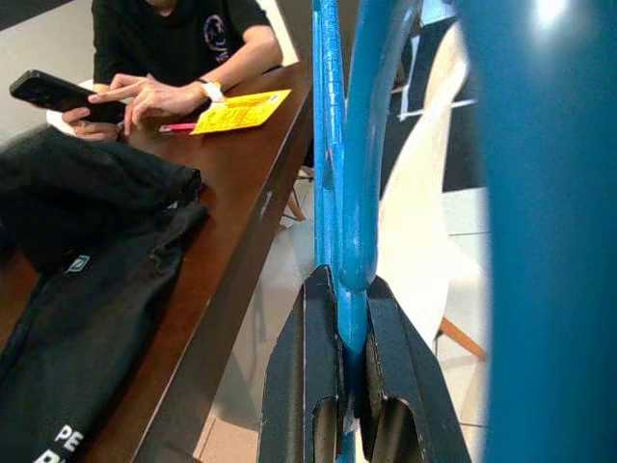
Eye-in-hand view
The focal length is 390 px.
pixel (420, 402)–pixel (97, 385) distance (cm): 30
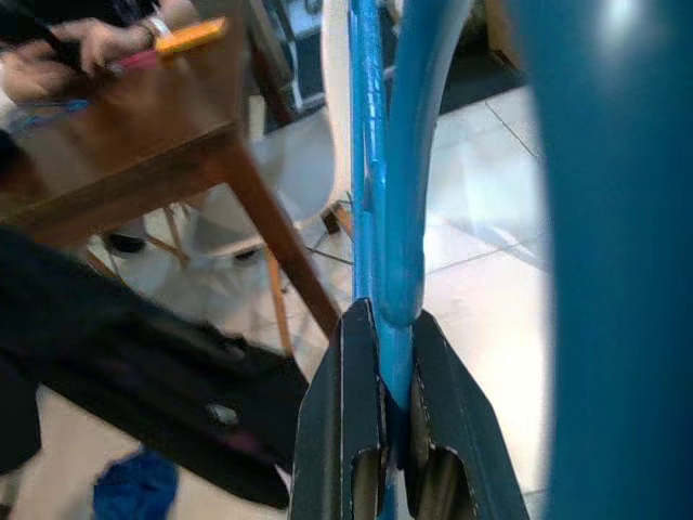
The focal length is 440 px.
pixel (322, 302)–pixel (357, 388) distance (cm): 66
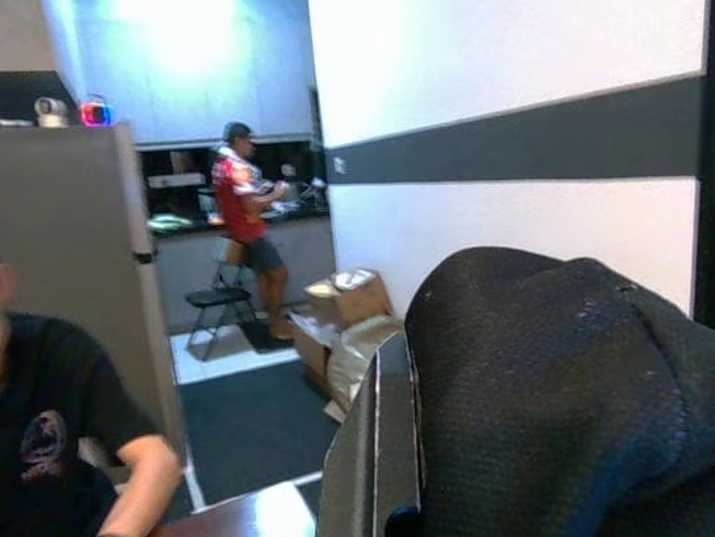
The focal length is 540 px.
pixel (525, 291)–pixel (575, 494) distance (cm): 3
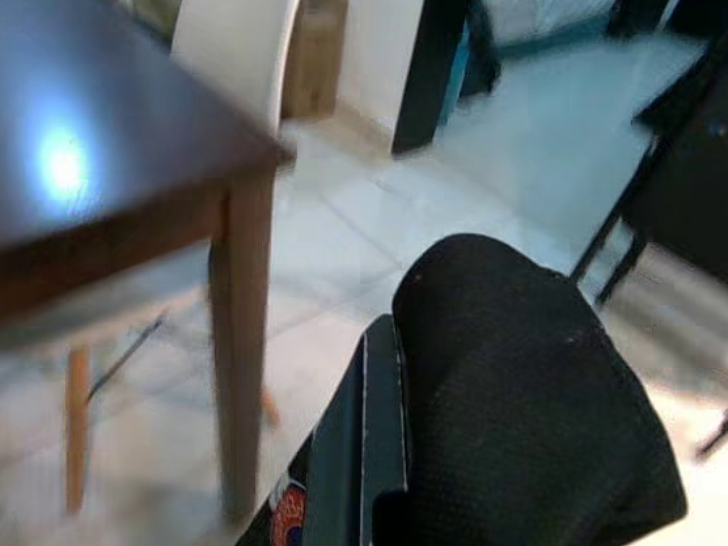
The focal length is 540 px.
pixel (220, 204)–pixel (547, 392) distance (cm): 40
